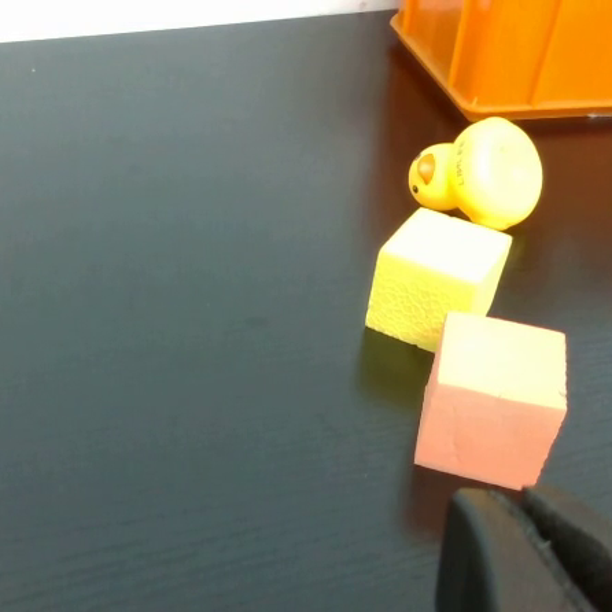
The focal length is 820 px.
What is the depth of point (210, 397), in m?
0.270
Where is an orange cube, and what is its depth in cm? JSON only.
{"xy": [496, 397], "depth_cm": 22.4}
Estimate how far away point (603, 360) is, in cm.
28.2
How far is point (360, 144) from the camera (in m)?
0.400
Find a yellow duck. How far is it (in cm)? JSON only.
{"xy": [486, 174], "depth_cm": 31.9}
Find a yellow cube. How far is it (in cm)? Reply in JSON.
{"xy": [441, 264], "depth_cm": 26.8}
